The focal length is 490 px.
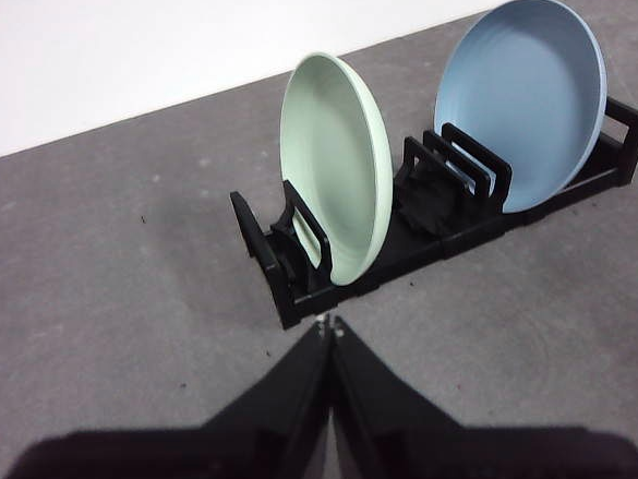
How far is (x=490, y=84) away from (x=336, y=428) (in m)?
0.49

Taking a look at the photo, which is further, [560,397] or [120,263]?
[120,263]

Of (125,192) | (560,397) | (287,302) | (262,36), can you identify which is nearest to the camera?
(560,397)

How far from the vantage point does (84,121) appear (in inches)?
29.90

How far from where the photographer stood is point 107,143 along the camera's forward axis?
725mm

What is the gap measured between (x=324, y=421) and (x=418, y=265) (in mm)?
361

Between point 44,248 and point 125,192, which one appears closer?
point 44,248

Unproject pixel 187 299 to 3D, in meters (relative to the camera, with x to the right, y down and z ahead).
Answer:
(-0.127, 0.058, 0.482)

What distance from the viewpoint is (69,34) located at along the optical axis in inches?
27.01

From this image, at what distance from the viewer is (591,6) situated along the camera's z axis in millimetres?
842

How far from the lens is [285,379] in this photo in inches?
3.77

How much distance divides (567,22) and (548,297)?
248 millimetres

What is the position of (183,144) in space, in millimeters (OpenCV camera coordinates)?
(-188, -132, 694)

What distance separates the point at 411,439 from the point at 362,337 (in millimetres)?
372

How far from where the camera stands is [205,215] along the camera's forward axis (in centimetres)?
57.3

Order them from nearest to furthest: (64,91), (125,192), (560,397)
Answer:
1. (560,397)
2. (125,192)
3. (64,91)

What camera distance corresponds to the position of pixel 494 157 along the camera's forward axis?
0.45 meters

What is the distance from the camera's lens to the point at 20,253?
22.23 inches

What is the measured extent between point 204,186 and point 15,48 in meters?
0.33

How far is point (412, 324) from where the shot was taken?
1.389 ft

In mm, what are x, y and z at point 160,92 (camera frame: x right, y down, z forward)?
(-247, -230, 780)

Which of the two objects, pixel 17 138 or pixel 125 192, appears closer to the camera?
pixel 125 192

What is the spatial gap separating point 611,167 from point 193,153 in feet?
1.65
